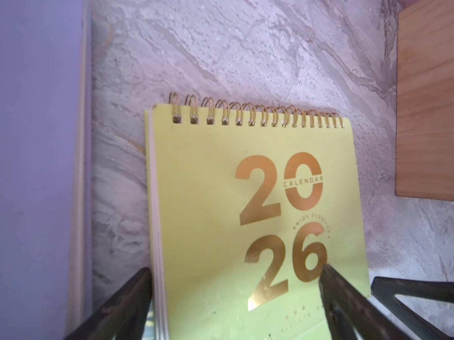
How far should you strafe to line up with the yellow-green calendar? 0.4 inches right.
Find the distance between the yellow-green calendar and the camera. Approx. 4.3 inches.
